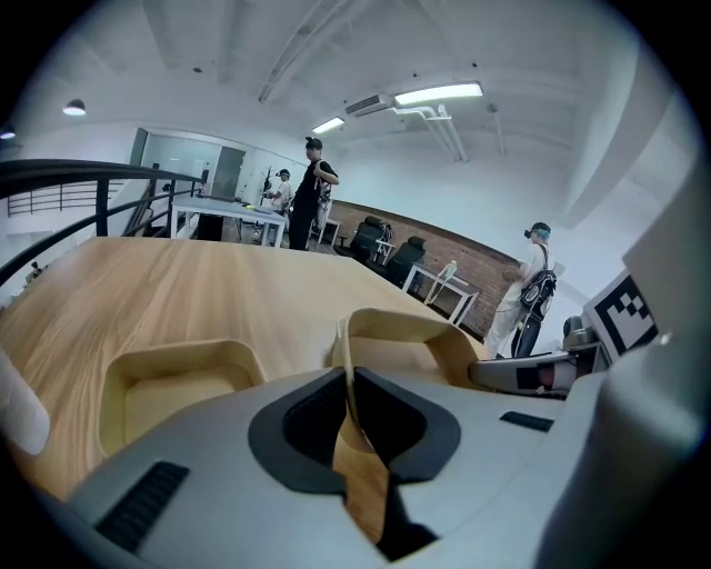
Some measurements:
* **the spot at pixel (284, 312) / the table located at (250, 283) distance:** 0.13 m
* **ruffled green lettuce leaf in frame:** 0
